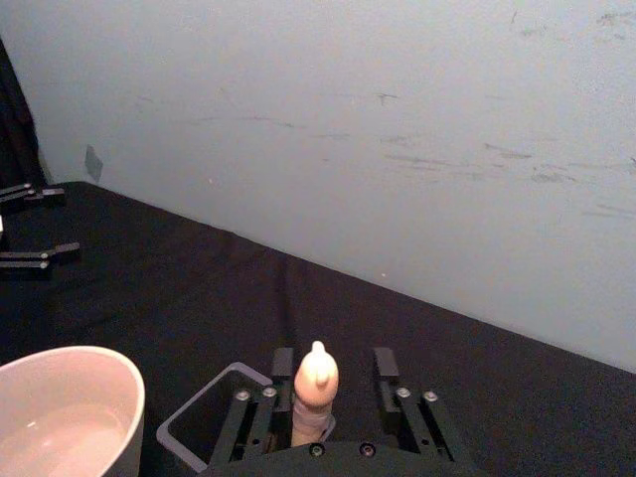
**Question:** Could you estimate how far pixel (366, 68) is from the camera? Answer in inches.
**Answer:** 15.2 inches

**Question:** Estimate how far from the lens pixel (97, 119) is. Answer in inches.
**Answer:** 27.1 inches

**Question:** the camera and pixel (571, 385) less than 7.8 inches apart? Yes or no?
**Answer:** no

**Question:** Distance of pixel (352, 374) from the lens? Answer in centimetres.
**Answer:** 35.9 centimetres

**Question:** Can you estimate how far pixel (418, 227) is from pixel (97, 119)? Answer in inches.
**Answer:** 23.5 inches

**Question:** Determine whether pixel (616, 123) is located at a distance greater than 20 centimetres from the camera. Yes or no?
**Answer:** yes

